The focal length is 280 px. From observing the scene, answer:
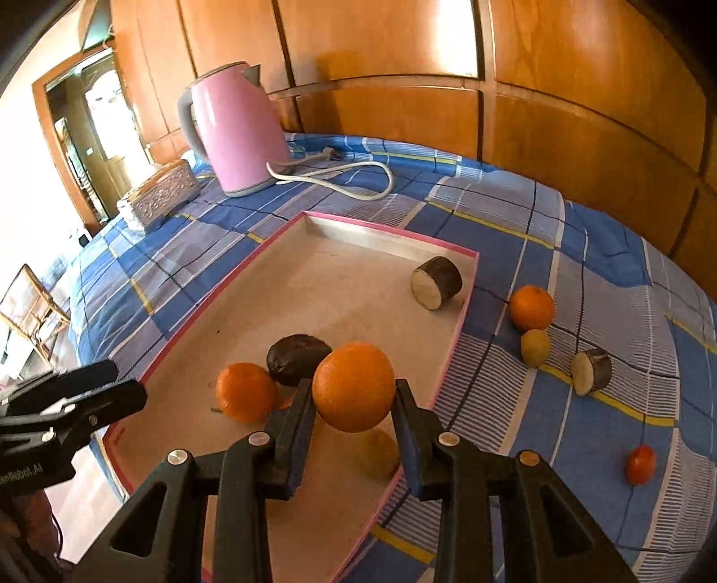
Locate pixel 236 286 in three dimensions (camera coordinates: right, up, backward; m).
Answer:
(-0.104, 0.023, -0.231)

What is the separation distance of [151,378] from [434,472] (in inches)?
8.15

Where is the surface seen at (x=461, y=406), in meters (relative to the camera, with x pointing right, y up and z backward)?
(0.071, -0.061, -0.161)

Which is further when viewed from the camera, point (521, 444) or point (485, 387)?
point (485, 387)

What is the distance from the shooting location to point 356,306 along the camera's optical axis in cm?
22.3

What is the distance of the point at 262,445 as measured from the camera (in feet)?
0.24

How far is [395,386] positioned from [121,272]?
497mm

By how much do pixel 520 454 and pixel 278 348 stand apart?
5.87 inches

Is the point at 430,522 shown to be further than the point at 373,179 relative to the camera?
No

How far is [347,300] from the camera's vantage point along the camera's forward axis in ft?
0.75

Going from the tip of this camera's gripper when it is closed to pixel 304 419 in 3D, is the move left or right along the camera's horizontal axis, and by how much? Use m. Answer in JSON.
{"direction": "left", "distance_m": 0.018}

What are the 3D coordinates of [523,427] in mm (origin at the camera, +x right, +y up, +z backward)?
(112, -75, -144)

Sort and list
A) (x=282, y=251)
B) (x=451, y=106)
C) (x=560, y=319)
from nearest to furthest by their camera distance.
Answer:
1. (x=560, y=319)
2. (x=282, y=251)
3. (x=451, y=106)

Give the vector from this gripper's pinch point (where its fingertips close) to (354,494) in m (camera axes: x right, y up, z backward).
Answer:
(0.000, -0.067, -0.003)

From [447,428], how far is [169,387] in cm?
21.1

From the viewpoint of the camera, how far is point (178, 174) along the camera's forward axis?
0.44 meters

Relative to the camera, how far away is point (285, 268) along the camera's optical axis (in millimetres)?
262

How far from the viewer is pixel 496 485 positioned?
6.1 cm

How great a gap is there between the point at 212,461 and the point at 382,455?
9.1 cm

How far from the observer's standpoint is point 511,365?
17.4cm

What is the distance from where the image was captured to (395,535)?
11.4cm

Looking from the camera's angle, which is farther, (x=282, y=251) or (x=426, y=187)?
(x=426, y=187)

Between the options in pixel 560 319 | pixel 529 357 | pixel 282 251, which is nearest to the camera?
pixel 529 357

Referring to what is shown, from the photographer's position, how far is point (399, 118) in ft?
1.24

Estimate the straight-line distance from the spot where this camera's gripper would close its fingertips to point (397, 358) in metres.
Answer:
0.07

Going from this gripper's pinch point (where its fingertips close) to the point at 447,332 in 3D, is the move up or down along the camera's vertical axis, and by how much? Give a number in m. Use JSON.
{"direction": "up", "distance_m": 0.022}

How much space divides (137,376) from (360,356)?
245mm
